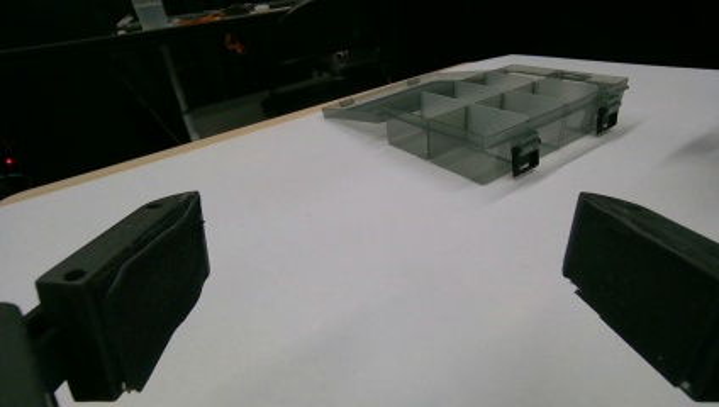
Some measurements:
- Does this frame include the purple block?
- nope
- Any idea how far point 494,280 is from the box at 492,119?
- 16.6 cm
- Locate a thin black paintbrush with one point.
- no thin black paintbrush in this image
